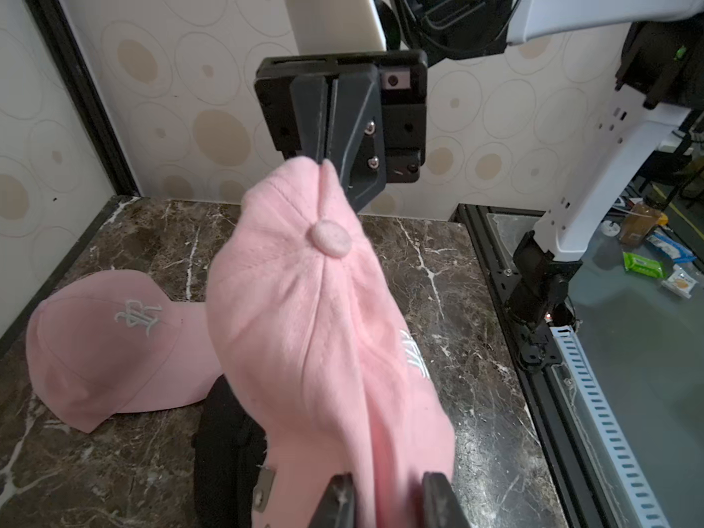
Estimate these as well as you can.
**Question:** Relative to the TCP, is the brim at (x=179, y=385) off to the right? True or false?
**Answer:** false

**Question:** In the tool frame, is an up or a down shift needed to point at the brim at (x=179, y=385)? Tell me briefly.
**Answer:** You'd move down.

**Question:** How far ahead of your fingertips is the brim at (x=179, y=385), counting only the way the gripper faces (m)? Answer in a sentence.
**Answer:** The forward offset of the brim at (x=179, y=385) from the gripper's fingertips along the approach axis is 0.266 m.

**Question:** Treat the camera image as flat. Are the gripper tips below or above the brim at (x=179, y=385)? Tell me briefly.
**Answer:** In the camera image, the gripper tips are below the brim at (x=179, y=385).

